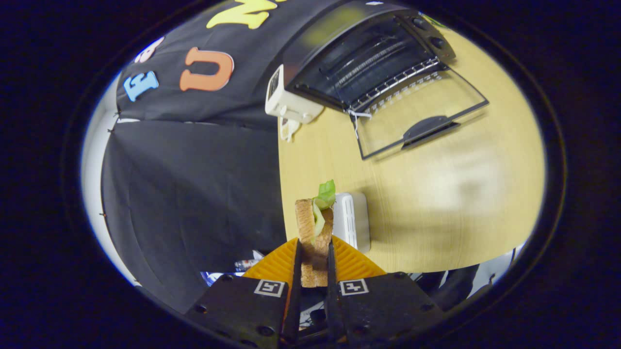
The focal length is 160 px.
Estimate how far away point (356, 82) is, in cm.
30.4
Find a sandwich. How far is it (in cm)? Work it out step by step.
Position in the image: (313, 209)
Edges: (298, 233), (332, 233)
Span in pixels = 332 - 298 = 34 px
Real span: about 2.9 cm
Depth = focal length * real span / span in pixels = 160 * 2.9 / 34 = 13.6 cm
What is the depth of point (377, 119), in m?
0.310
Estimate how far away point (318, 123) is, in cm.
48.3
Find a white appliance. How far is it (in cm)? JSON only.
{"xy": [350, 229], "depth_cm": 23.1}
